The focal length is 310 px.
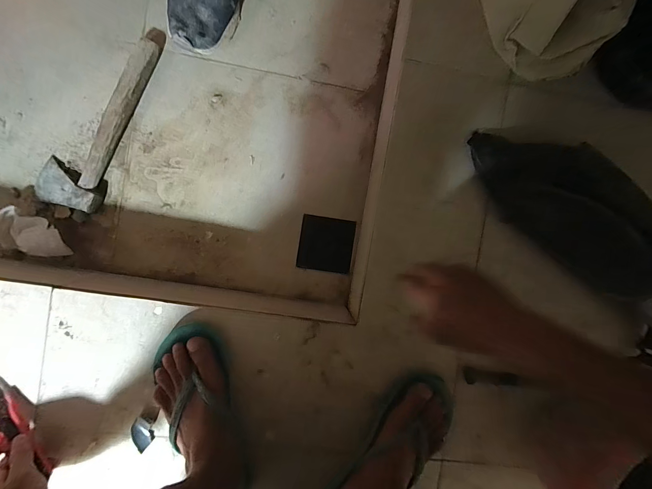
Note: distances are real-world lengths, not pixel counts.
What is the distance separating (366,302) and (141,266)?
0.403m

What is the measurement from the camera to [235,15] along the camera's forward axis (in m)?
0.534

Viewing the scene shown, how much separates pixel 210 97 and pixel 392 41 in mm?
348

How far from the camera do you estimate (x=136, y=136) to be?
0.543 m

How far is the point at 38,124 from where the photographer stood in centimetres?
52.5

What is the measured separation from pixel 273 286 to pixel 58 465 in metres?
0.390

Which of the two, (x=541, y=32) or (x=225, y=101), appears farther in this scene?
(x=225, y=101)

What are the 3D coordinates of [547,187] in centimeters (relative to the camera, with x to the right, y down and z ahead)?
(32.8, -8.4, 45.2)

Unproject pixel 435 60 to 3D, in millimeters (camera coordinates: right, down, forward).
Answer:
(165, -278, 460)

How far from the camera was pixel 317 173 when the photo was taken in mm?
569

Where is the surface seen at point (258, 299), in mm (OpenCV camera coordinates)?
(-125, 102, 569)

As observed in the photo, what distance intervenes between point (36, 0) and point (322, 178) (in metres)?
0.556

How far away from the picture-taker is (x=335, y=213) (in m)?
0.579

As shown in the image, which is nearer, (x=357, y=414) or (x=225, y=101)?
(x=357, y=414)

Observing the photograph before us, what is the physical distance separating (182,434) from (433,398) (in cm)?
35.1

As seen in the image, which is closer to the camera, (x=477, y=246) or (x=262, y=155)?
(x=477, y=246)

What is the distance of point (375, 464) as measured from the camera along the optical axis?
1.439 ft

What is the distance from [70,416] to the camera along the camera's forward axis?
438 millimetres

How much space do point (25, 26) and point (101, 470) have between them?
71.7 cm

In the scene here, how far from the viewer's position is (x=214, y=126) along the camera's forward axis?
55.0 centimetres

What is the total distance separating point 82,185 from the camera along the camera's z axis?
514 millimetres
